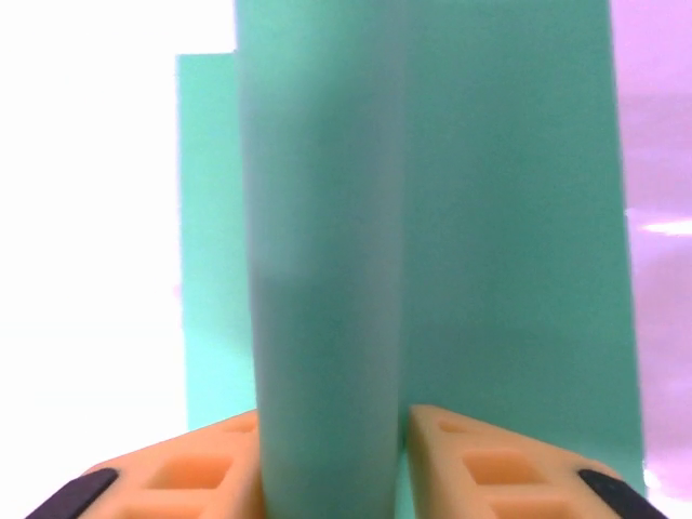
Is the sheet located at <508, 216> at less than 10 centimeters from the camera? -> Yes
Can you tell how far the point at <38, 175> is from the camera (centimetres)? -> 13.6 centimeters
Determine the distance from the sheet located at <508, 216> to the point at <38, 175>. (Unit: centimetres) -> 14.3 centimeters
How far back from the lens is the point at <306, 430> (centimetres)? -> 6.2 centimeters
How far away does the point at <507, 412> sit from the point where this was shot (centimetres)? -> 9.0 centimeters
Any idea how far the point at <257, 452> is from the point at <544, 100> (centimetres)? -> 8.1 centimeters
